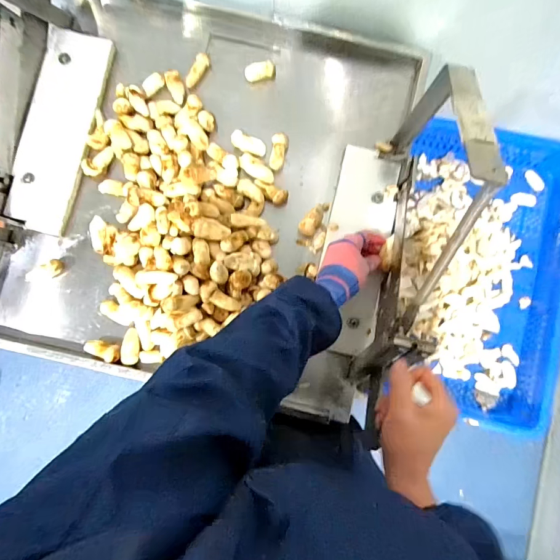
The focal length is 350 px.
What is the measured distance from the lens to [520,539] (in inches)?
49.22

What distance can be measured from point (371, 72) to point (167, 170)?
370mm

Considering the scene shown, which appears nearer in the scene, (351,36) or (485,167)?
(485,167)

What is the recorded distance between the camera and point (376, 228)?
555 millimetres

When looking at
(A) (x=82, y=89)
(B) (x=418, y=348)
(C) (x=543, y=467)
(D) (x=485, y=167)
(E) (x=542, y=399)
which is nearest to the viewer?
(D) (x=485, y=167)

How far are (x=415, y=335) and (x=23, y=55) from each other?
0.84 metres

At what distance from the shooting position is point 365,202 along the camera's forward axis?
0.56m

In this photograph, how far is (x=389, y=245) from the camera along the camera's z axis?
0.52 m

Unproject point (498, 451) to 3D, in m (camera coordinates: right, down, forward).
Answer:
(0.811, 0.637, 1.315)

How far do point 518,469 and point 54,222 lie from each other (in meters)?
1.62

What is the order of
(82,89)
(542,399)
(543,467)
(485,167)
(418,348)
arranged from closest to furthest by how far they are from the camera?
1. (485,167)
2. (418,348)
3. (82,89)
4. (542,399)
5. (543,467)

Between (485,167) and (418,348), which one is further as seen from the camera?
(418,348)

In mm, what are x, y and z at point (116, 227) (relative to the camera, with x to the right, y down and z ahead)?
(-252, -81, 545)

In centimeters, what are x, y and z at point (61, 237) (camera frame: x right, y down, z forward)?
(-34.1, -6.6, 55.2)

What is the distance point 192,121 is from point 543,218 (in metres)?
0.79

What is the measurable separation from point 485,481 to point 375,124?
4.525ft

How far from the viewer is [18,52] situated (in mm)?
514

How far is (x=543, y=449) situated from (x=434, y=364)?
911 mm

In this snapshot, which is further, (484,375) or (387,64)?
(484,375)

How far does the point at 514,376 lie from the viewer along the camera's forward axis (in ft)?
2.49

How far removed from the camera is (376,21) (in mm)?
583

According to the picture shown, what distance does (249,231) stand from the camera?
53.3 centimetres

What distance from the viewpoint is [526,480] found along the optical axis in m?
1.27
